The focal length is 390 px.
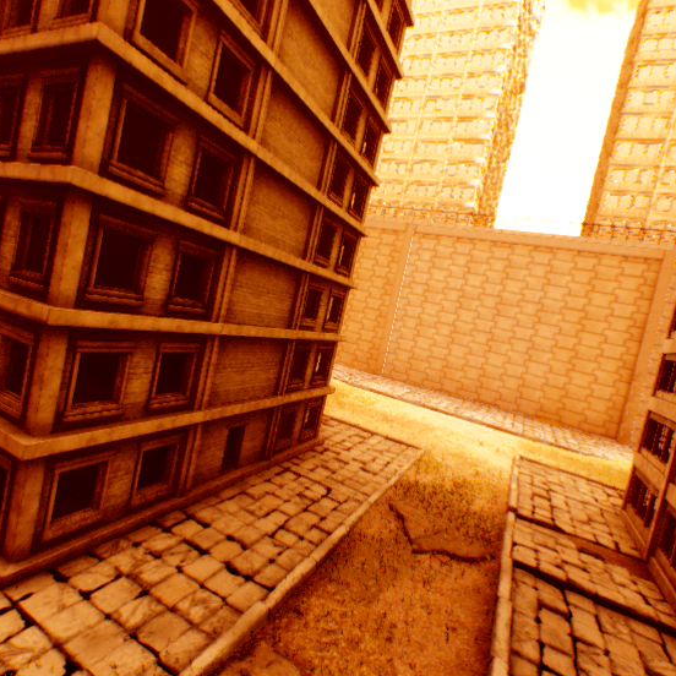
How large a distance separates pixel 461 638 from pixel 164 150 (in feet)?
50.1

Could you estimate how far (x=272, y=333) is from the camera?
16247 millimetres

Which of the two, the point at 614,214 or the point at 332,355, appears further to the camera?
the point at 614,214

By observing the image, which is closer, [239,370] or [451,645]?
[451,645]

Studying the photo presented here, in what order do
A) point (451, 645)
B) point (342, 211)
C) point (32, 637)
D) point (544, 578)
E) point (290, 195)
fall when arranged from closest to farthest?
1. point (32, 637)
2. point (451, 645)
3. point (544, 578)
4. point (290, 195)
5. point (342, 211)

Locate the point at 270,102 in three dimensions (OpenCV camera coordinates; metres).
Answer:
(-2.39, -8.29, 13.70)

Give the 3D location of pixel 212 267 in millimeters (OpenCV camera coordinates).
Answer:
(-4134, -2327, 12952)

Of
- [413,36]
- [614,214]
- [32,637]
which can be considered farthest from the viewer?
[413,36]

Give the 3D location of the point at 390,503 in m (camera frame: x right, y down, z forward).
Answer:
(2.22, 7.07, 16.78)

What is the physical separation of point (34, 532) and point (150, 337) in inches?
215

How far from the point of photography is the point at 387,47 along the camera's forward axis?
769 inches

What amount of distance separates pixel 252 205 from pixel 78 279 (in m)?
6.60

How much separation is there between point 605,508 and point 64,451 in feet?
81.1

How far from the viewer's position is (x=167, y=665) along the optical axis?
8167 millimetres

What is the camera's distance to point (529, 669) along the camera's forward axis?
30.6ft

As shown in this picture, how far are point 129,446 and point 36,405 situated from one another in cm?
308

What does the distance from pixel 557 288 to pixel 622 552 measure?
2898cm

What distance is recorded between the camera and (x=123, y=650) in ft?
27.1

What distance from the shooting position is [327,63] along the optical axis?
16.1 metres

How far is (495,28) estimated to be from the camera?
5164 cm

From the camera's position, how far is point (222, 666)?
324 inches

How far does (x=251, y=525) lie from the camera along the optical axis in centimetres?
1347

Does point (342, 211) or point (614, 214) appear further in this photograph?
point (614, 214)
